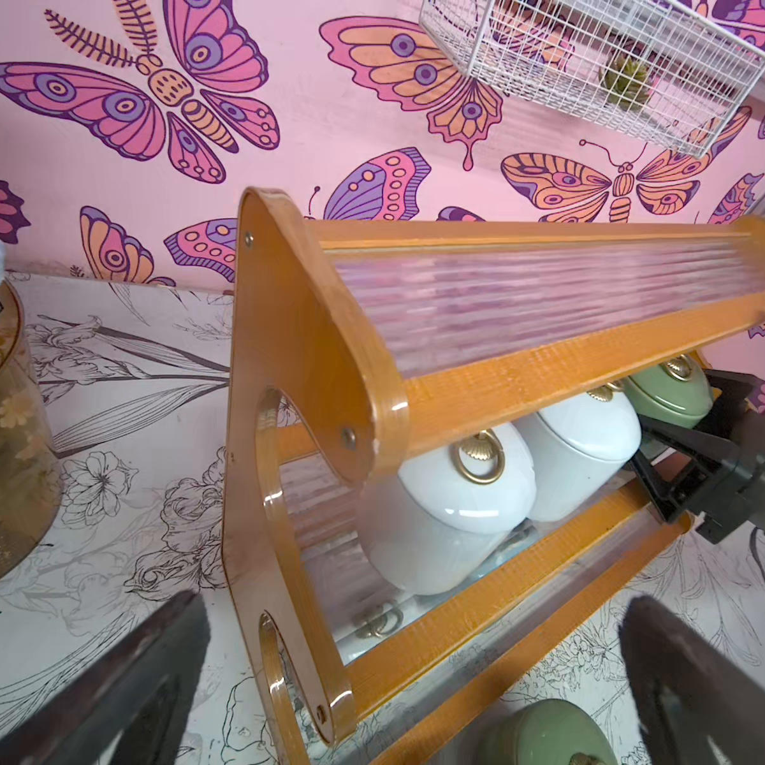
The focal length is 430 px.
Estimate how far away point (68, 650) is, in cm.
28.7
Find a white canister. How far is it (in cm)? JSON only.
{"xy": [435, 516], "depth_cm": 18.0}
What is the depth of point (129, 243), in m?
0.495
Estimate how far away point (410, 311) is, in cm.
16.2
